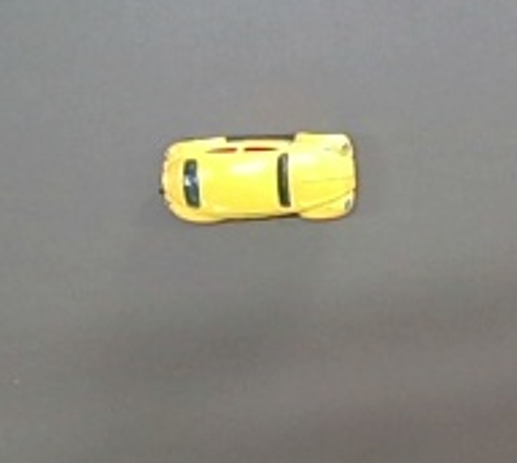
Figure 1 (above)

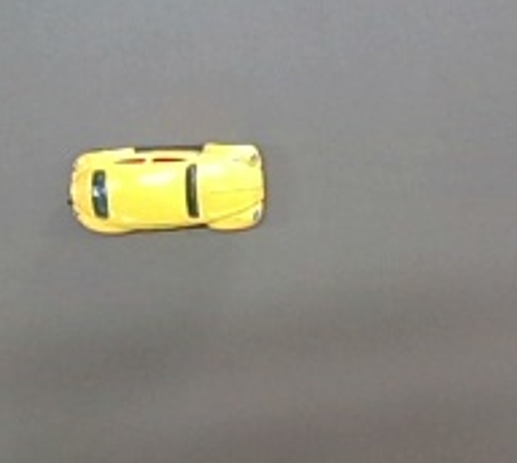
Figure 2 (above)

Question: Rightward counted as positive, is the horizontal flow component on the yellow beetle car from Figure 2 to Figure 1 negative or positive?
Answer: positive

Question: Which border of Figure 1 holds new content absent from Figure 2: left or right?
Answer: left

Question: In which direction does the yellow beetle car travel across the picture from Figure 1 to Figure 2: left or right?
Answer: left

